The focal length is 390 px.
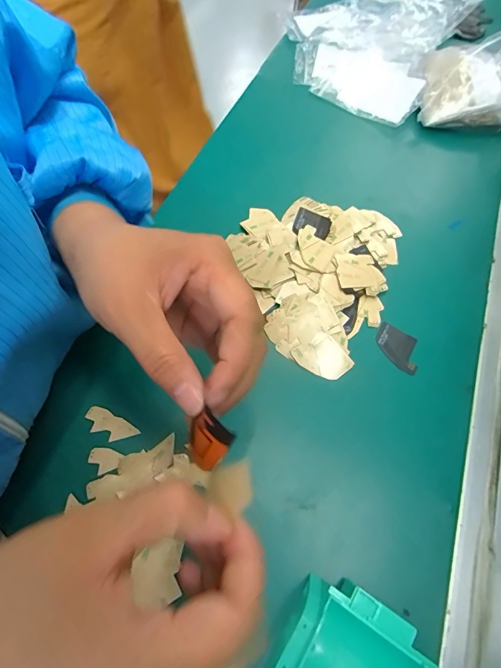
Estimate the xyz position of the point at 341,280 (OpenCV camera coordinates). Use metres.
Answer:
(0.075, -0.044, 0.321)

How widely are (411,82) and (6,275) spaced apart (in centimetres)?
47.3

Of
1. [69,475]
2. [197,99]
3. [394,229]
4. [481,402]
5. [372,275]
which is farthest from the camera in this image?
[197,99]

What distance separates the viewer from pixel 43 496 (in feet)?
0.808

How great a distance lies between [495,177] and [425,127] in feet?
0.305

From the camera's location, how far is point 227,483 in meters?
0.170

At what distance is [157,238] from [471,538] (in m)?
0.261

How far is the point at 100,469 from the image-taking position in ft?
0.838

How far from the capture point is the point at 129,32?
781 mm

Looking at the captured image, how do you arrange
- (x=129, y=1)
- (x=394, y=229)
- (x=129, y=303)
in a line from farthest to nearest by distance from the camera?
1. (x=129, y=1)
2. (x=394, y=229)
3. (x=129, y=303)

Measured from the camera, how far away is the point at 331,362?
0.297 m

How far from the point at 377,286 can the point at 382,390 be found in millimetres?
89

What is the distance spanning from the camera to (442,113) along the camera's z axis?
16.49 inches

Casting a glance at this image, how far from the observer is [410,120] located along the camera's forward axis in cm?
42.8

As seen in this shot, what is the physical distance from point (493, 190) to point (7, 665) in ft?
1.571

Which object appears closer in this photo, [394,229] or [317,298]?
[317,298]

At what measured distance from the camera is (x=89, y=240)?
207mm

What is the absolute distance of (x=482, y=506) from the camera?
256 millimetres

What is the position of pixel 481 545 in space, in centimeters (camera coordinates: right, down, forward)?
(14.4, 13.2, 24.4)

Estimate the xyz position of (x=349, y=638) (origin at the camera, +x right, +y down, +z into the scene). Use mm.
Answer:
(53, 162, 209)

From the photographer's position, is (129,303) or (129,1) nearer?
(129,303)

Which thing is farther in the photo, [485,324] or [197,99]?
[197,99]
